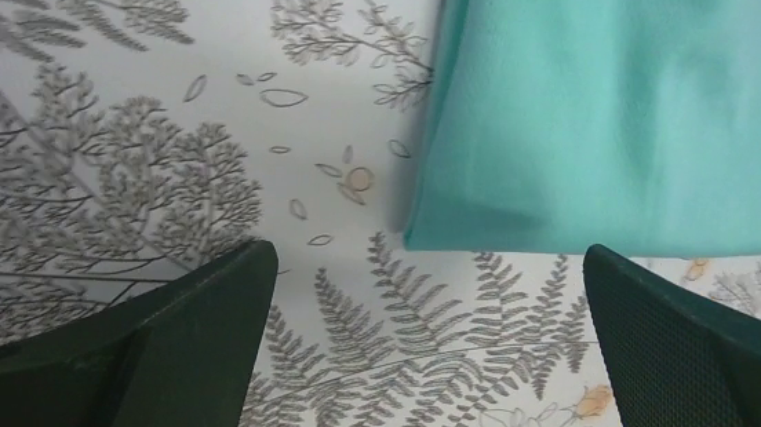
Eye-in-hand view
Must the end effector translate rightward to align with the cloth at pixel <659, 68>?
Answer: yes
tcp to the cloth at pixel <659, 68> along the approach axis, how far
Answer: about 2.1 inches
